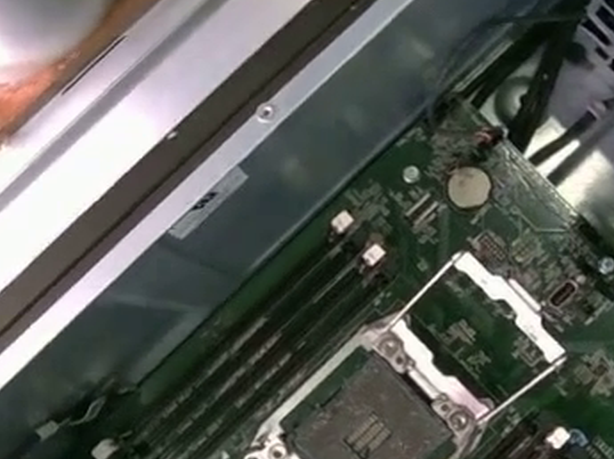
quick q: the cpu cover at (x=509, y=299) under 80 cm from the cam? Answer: Yes
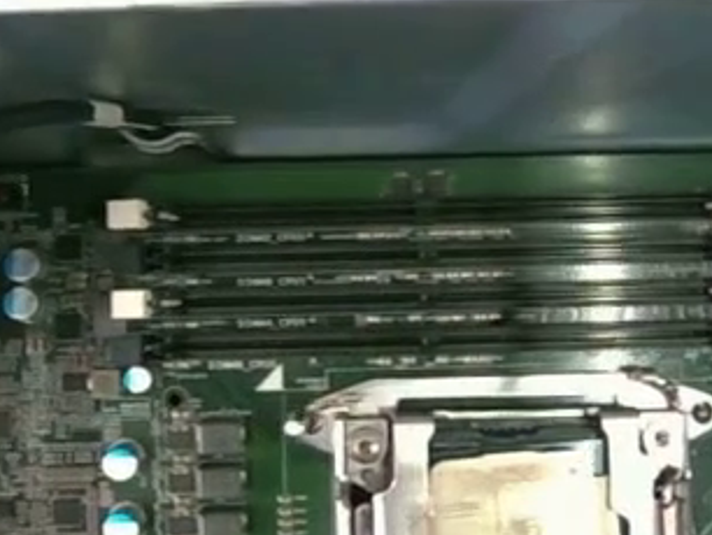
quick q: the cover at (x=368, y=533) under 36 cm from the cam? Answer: Yes
